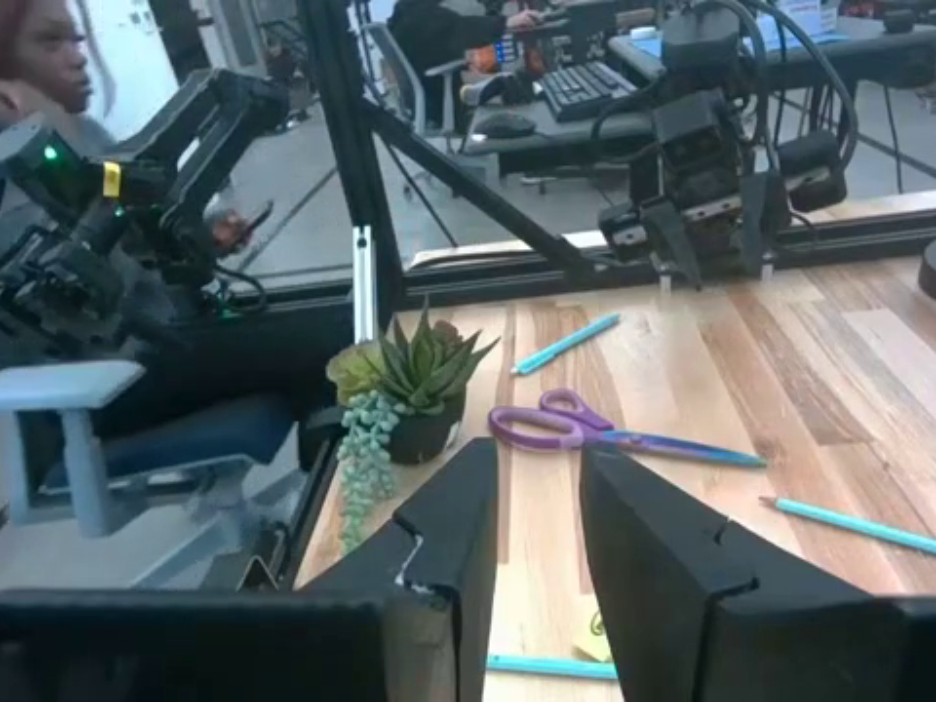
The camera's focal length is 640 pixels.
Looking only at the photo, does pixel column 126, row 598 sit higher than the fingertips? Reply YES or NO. NO
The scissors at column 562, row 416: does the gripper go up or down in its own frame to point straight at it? down
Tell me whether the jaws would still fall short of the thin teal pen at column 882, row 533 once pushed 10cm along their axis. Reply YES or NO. YES
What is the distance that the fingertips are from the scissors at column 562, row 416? 408mm
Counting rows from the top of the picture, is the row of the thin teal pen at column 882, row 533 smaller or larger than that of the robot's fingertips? larger
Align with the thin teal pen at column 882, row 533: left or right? right
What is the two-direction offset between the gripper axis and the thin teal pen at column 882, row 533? right by 230mm, down by 178mm
